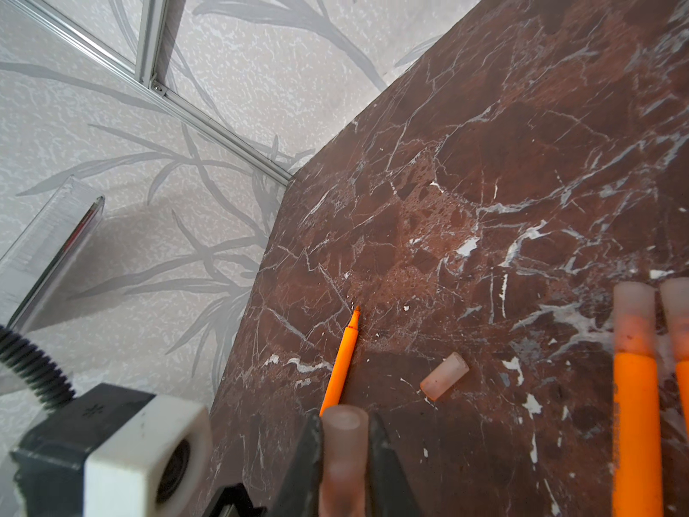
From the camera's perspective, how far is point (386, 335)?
0.293 meters

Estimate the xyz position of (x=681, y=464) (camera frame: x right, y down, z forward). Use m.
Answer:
(0.145, 0.083, 0.127)

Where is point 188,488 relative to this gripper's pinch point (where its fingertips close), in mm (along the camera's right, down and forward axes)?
(-53, 25, 8)

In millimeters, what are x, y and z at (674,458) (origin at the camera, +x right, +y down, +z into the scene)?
(145, 82, 129)

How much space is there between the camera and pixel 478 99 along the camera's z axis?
330 mm

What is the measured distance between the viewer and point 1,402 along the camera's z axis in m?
0.460

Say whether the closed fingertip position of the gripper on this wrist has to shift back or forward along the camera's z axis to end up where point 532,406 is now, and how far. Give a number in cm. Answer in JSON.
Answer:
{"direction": "forward", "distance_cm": 8.2}

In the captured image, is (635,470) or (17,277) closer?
(635,470)

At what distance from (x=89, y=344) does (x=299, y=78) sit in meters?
0.640

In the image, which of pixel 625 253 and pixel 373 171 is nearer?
pixel 625 253

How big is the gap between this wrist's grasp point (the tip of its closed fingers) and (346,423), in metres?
0.012

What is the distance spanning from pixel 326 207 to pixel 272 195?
0.360 meters

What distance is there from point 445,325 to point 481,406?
2.46 inches

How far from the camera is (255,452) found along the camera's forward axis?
15.48 inches

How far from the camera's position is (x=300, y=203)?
0.667 meters

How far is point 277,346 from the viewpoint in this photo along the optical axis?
46.9cm

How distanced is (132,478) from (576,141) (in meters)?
0.308

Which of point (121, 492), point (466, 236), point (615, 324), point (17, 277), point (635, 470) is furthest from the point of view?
point (17, 277)

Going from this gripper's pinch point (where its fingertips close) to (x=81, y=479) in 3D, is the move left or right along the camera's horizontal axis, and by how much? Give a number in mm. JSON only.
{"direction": "left", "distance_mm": 73}

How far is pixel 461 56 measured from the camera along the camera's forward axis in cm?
39.2

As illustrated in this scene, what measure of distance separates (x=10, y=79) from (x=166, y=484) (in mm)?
831

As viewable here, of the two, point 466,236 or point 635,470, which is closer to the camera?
point 635,470

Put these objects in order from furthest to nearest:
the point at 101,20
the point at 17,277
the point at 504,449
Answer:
the point at 101,20 > the point at 17,277 > the point at 504,449

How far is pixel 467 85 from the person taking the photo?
0.356m

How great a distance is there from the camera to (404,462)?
224mm

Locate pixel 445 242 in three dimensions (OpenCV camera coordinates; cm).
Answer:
(9.7, -1.4, 28.2)

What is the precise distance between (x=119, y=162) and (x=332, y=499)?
2.582 ft
